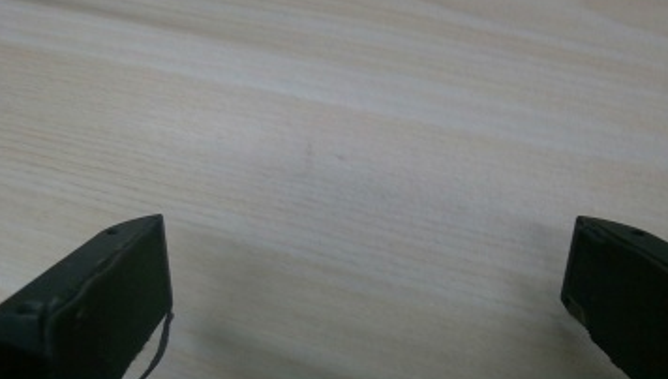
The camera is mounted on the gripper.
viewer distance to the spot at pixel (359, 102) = 5.2 inches
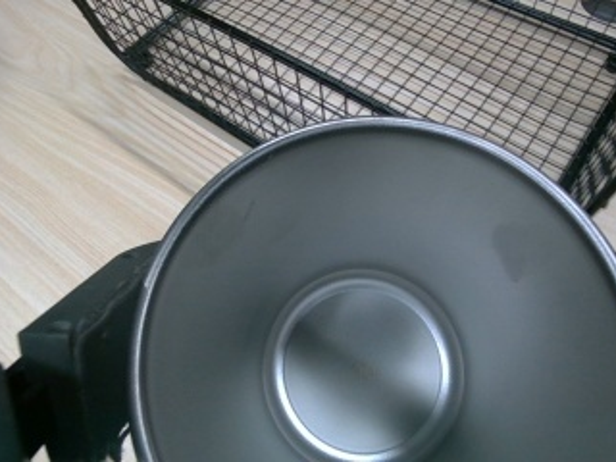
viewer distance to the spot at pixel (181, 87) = 12.3 inches
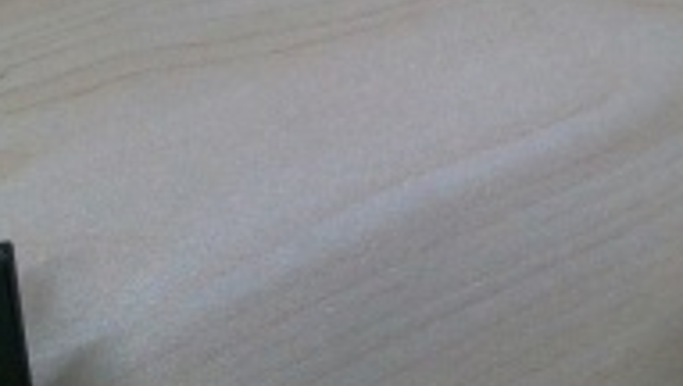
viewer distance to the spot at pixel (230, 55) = 5.0 inches
